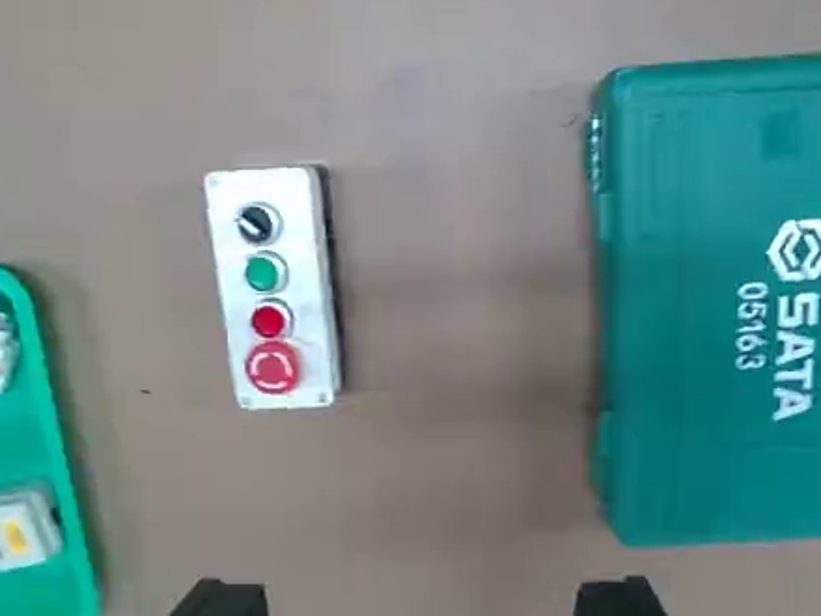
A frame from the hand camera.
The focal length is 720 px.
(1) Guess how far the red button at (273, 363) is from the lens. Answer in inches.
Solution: 19.7 in
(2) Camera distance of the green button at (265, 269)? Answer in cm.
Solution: 48.8 cm
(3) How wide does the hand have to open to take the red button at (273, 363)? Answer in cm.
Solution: 3.8 cm
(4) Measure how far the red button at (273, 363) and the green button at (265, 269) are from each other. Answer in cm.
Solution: 6.4 cm
